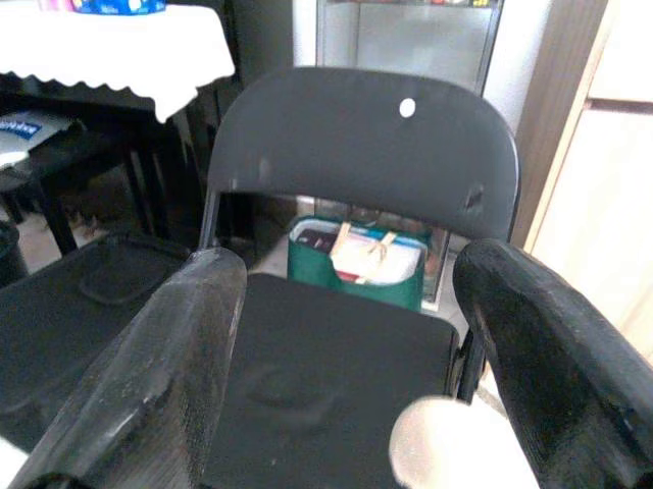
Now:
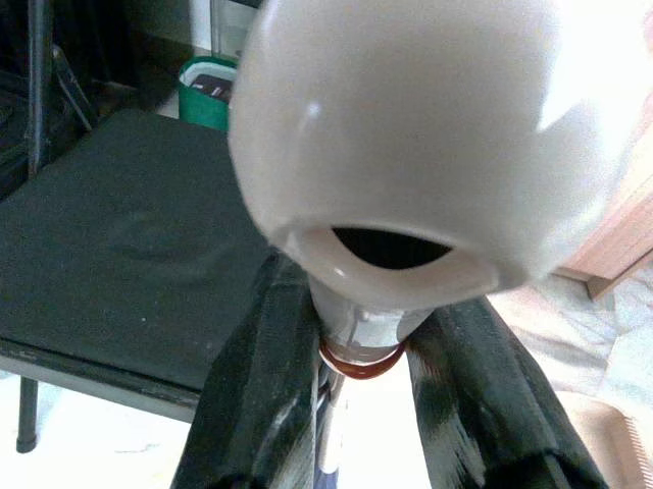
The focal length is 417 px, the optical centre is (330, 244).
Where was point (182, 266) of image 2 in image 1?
[302, 412]
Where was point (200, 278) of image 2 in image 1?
[318, 424]
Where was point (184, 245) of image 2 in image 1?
[303, 392]
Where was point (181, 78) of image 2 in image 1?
[290, 235]
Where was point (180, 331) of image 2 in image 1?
[303, 474]
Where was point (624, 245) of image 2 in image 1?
out of view
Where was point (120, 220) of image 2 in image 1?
[253, 371]
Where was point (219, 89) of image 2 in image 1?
[321, 240]
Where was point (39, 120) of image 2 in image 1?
hidden
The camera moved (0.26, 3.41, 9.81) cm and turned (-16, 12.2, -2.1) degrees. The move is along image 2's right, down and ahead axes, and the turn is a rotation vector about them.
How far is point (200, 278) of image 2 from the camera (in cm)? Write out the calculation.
Same point in image 1: (318, 424)
Lens distortion: small
With the camera's turn undone = (318, 424) rotated by (16, -12.2, 2.1) degrees = (227, 299)
Disparity in x = 227 - 200 = 27 px
Pixels from centre = 227 - 330 = -103 px
Depth = (focal length * move right - pixels from centre * move ahead) / disparity = (417 * 0.26 - (-103) * 9.81) / 27 = (108.42 - (-1010.43)) / 27 = 1118.85 / 27 = 41.4 cm
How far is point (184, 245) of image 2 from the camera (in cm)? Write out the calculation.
Same point in image 1: (303, 392)
Lens distortion: small
With the camera's turn undone = (303, 392) rotated by (16, -12.2, 2.1) degrees = (212, 270)
Disparity in x = 212 - 184 = 28 px
Pixels from centre = 212 - 330 = -118 px
Depth = (focal length * move right - pixels from centre * move ahead) / disparity = (417 * 0.26 - (-118) * 9.81) / 28 = (108.42 - (-1157.58)) / 28 = 1266 / 28 = 45.2 cm
